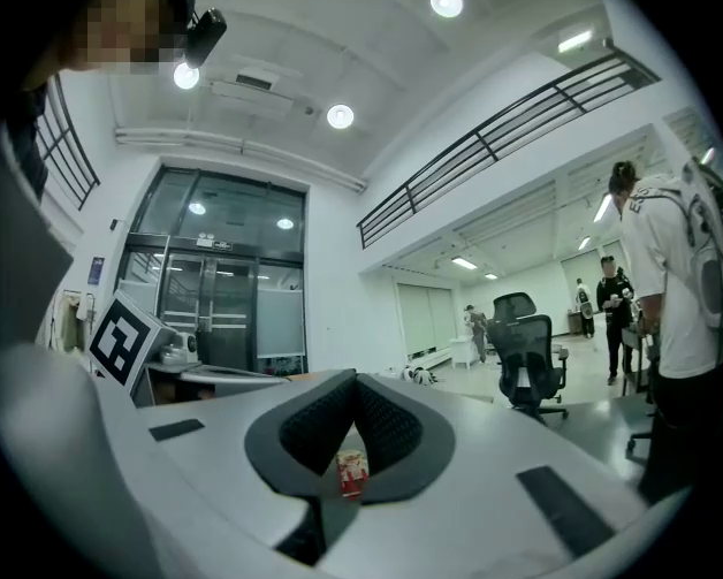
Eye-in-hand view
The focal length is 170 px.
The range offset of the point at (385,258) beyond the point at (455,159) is 1.1 m.
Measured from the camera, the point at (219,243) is 2.4 m away.
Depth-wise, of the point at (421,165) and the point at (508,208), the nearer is the point at (508,208).
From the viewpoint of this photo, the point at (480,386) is 2.6 m away.
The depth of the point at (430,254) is 3.6 m.
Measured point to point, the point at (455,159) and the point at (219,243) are 4.0 m apart.
